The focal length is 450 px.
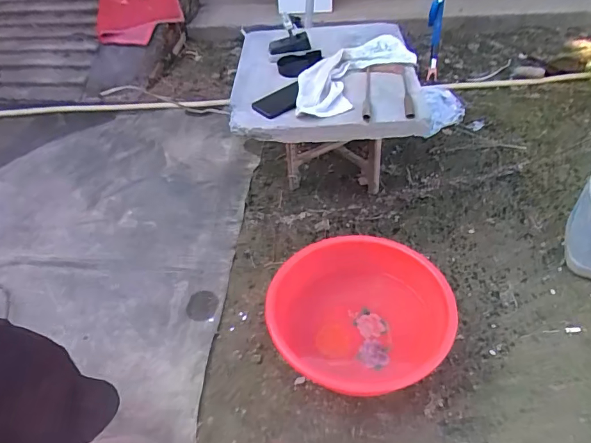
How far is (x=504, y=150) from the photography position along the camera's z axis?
136.9cm

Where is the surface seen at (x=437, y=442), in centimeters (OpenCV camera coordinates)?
(25.9, 40.4, 82.7)

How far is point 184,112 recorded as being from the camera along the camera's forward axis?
1.705 meters

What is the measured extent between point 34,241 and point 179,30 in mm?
1300

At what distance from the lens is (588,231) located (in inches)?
37.97

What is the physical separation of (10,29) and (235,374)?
2193 mm

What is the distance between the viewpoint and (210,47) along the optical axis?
231.7 centimetres

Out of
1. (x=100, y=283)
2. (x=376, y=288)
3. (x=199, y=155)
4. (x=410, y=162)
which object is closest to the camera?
(x=376, y=288)

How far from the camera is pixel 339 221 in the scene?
124.4cm

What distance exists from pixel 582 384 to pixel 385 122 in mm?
648

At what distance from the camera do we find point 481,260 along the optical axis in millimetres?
1103

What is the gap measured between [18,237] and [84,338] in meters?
0.456

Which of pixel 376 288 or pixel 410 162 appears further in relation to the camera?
pixel 410 162

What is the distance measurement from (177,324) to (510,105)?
126.7cm

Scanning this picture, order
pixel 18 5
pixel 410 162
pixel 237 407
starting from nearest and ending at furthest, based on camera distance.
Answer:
pixel 237 407 < pixel 410 162 < pixel 18 5

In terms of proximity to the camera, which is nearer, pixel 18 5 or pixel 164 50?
pixel 164 50

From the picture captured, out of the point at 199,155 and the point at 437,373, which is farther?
the point at 199,155

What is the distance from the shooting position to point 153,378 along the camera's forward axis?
37.50 inches

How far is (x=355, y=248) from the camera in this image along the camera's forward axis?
1.035 meters

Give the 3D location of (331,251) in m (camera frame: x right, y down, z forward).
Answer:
(0.084, 0.070, 1.034)

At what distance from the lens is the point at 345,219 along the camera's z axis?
1.245 m

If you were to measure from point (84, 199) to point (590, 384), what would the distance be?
1391 mm

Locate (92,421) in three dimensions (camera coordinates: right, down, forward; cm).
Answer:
(-26.4, 26.0, 58.7)
